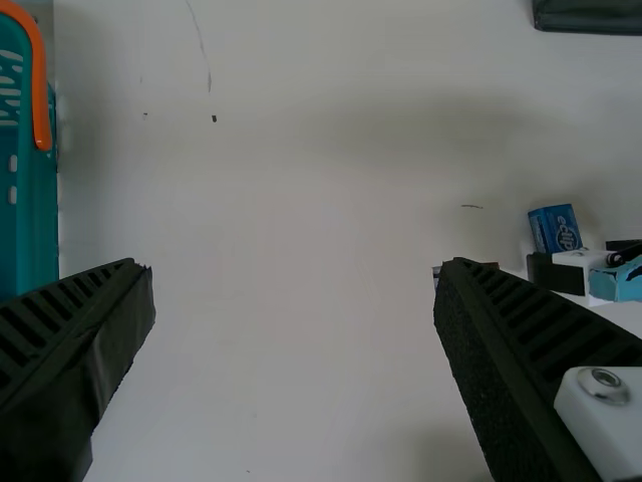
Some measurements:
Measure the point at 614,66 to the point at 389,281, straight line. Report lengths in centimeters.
37.6

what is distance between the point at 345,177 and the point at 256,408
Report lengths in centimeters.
21.3

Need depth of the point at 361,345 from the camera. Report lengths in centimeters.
34.1

